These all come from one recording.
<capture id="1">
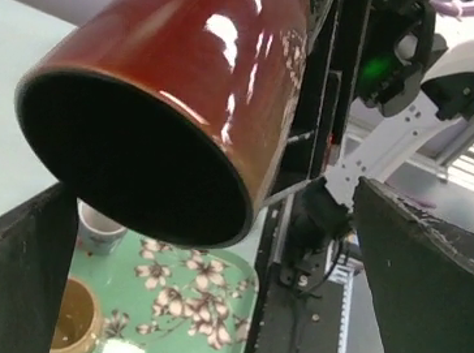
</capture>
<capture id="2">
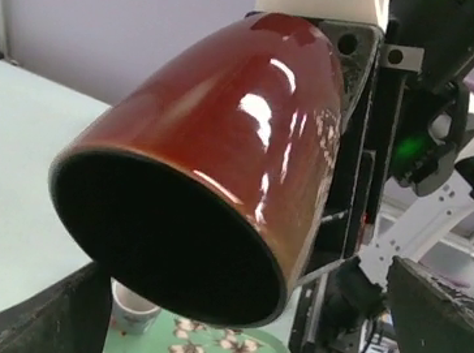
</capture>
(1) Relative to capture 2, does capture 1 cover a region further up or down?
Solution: down
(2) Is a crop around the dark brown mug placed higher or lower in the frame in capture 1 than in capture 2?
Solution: higher
